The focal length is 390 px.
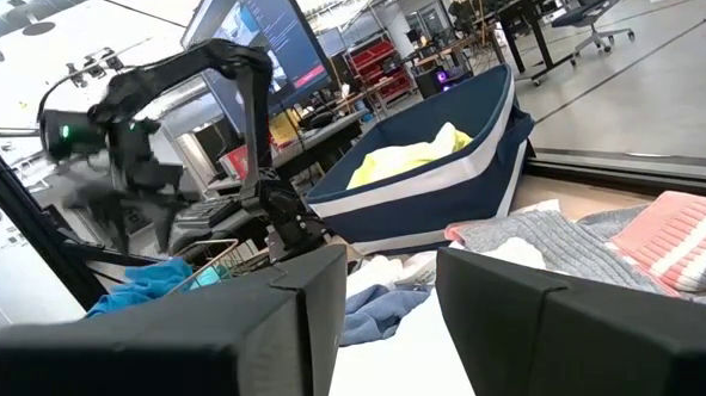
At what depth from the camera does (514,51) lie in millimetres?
4582

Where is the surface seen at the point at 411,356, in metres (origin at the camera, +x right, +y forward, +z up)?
(0.048, 0.316, -0.129)

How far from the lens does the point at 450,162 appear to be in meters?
0.419

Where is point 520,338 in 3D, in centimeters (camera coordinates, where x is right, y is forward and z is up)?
(3.0, 6.9, -2.5)

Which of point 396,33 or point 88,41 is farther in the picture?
point 396,33

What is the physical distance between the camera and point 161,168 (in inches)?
22.69

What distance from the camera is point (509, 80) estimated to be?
52.9 centimetres

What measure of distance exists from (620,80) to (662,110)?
3.379 ft

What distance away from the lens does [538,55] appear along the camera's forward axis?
468.7cm

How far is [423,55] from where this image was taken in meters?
4.747

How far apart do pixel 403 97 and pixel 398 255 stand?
4.560 meters

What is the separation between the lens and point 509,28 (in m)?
4.490

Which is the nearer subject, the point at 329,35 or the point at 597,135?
the point at 597,135

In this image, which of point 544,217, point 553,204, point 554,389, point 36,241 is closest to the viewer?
point 554,389

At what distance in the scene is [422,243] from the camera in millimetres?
526

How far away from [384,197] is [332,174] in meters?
0.176

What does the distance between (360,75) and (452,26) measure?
1222 millimetres

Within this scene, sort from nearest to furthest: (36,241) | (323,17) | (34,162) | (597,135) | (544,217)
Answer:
(544,217) < (36,241) < (597,135) < (34,162) < (323,17)

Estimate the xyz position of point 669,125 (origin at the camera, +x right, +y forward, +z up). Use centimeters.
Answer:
(207.6, 250.1, 47.3)

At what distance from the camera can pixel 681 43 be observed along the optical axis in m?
3.660

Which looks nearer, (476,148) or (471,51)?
(476,148)

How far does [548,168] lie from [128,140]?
61.0cm

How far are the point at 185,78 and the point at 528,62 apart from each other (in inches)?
195.97
